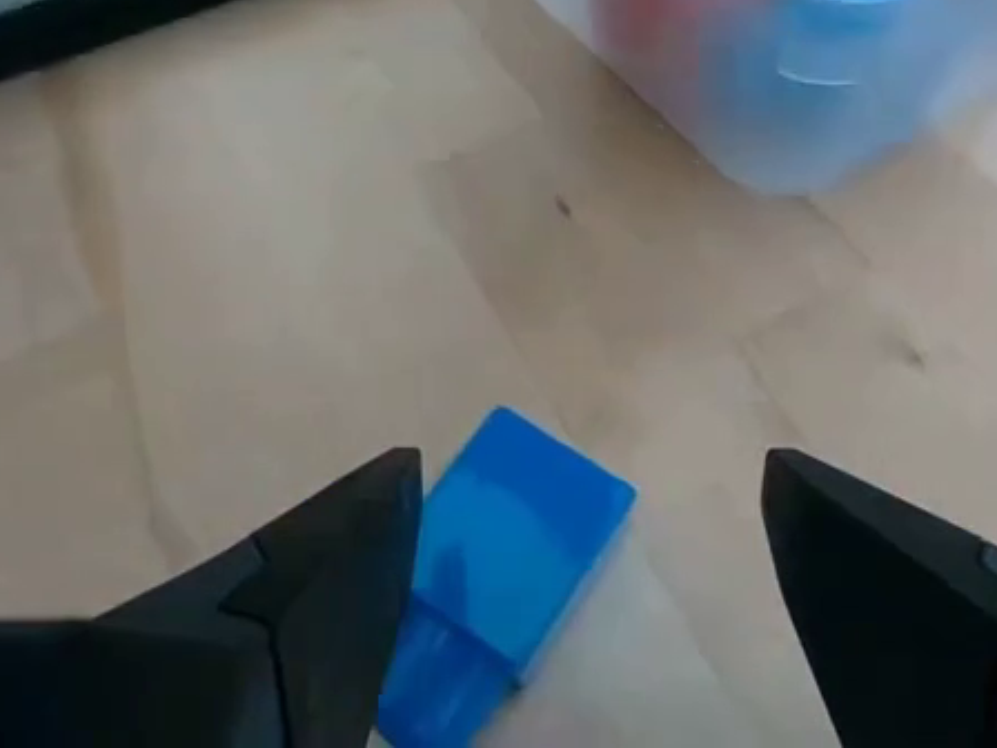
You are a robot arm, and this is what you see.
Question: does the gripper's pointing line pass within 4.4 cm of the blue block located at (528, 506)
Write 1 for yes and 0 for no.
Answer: 1

